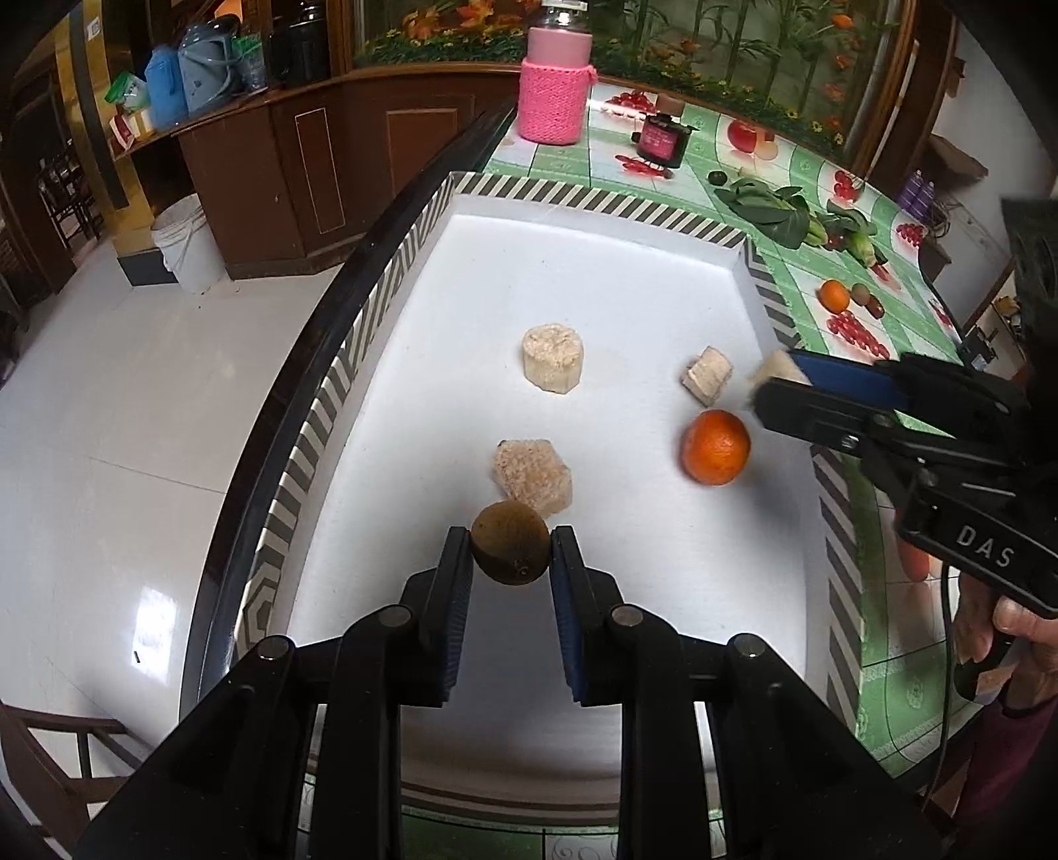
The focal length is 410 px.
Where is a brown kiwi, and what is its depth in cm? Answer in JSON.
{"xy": [508, 532], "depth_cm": 11.2}
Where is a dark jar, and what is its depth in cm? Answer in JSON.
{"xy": [662, 138], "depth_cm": 35.3}
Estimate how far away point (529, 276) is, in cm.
23.6
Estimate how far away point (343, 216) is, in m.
1.26
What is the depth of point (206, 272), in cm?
125.9
